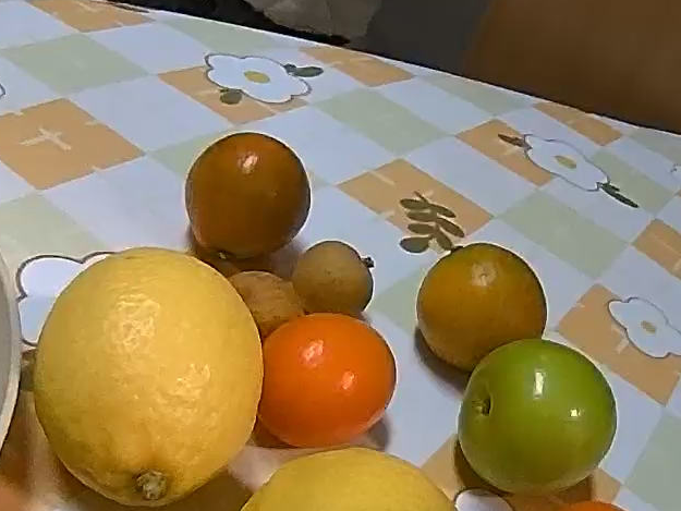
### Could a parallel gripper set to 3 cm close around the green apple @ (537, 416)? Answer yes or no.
no

